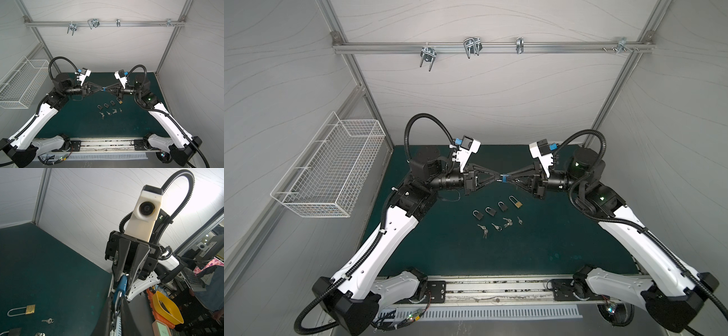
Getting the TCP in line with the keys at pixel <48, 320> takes 27 cm to the left and 32 cm down.
